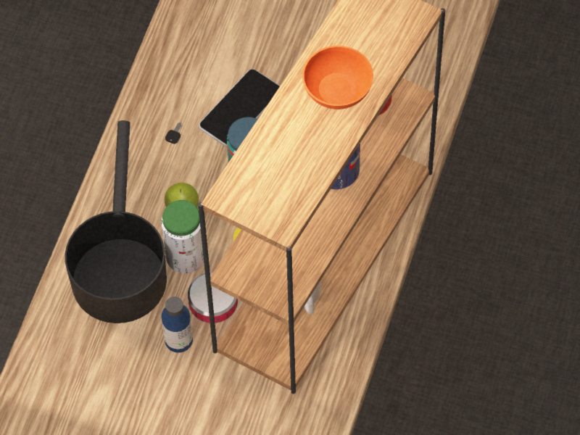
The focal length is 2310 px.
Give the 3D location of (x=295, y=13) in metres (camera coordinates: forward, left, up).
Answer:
(4.255, -0.010, 0.376)

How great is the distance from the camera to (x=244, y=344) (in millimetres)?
3913

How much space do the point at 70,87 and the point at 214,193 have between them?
1.829m

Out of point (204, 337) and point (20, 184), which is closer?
point (204, 337)

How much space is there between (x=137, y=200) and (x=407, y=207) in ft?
1.563

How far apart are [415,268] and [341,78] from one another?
1.492 meters

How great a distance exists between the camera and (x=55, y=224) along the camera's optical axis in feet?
16.670

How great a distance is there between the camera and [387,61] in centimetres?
359.2

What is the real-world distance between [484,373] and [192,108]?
1.078 m

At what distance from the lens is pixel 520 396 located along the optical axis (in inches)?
191.56

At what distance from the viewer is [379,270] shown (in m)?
3.995

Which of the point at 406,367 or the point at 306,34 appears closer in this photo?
the point at 306,34

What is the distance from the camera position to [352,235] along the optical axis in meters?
4.011

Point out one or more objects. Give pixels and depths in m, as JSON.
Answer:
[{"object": "bottle", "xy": [177, 325], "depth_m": 3.839}, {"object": "jar", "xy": [182, 236], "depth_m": 3.881}]

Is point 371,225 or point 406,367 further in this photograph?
point 406,367

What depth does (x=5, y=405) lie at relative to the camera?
3.882 m

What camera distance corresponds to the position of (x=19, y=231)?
507.3 centimetres

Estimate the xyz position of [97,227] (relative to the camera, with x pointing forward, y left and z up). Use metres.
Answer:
(3.976, 0.332, -0.017)
